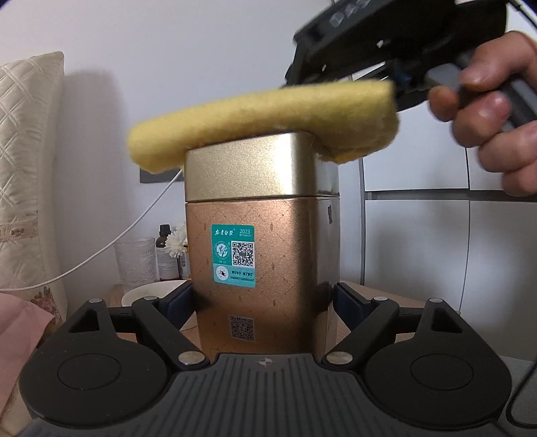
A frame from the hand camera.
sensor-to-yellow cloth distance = 4 inches
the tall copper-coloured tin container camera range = 4 inches
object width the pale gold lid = 1 inch
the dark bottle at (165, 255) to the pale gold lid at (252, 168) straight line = 20 inches
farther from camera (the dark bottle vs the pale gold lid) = the dark bottle
